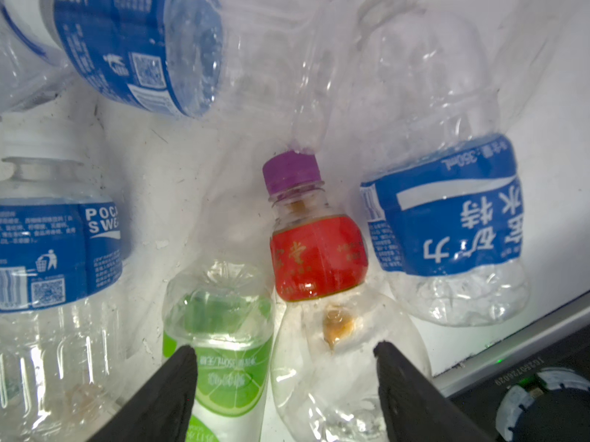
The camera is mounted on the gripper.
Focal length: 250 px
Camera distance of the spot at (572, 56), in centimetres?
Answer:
The camera is 14.4 centimetres from the spot at (572, 56).
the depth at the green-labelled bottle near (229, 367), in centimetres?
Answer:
Roughly 12.1 centimetres.
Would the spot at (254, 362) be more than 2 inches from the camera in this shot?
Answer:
Yes.
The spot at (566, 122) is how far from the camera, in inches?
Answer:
I'd estimate 5.9 inches.
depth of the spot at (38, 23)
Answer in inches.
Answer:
Around 4.2 inches.
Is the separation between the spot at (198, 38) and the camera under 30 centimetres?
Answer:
Yes.
